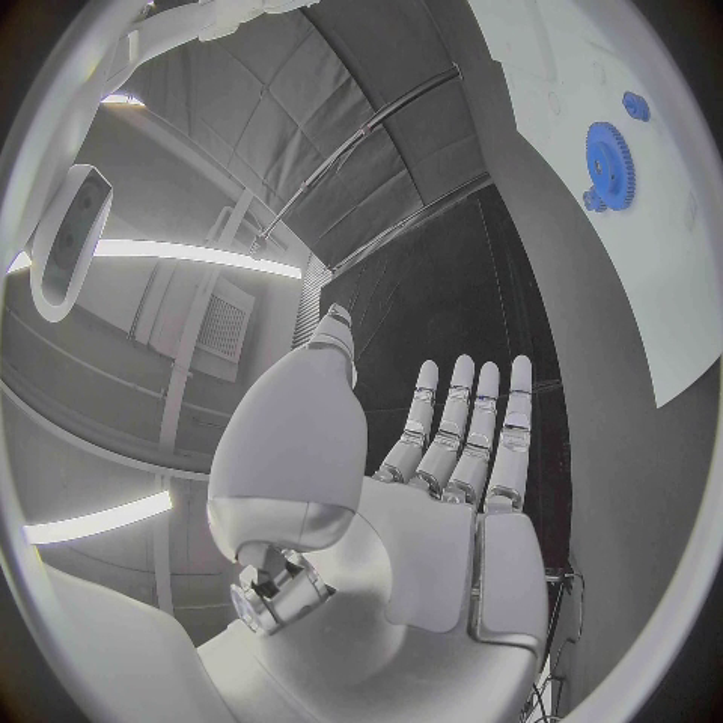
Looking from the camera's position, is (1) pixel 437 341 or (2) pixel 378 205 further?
(2) pixel 378 205

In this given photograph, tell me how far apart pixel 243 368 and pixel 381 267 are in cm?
181.3

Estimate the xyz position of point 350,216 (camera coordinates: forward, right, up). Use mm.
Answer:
(1135, -86, 711)

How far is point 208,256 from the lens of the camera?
1.213m

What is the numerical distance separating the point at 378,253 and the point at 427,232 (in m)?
0.240

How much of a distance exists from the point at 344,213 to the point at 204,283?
1.576 meters

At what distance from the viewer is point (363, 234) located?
1.225 meters

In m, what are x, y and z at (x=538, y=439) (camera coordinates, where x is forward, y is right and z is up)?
(0.469, 0.522, -0.185)

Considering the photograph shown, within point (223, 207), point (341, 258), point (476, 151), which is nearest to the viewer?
point (476, 151)

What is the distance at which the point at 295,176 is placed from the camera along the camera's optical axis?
1009 millimetres

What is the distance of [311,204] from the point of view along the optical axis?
109.5 centimetres

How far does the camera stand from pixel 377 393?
0.829 metres

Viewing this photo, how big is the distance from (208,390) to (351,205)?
1839mm

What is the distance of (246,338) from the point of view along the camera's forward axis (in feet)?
6.721

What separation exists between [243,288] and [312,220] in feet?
4.398

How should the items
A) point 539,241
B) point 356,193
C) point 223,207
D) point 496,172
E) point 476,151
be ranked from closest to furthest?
point 539,241, point 496,172, point 476,151, point 356,193, point 223,207

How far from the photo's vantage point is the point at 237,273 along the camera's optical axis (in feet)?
6.434

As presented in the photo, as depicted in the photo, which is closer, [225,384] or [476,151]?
[476,151]

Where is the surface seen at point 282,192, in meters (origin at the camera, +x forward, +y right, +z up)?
(1.086, -0.523, 0.871)

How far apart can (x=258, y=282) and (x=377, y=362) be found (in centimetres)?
199.6

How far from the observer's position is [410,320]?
81.1 centimetres

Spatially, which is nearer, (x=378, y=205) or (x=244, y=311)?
(x=378, y=205)

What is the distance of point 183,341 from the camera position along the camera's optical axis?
146.4cm
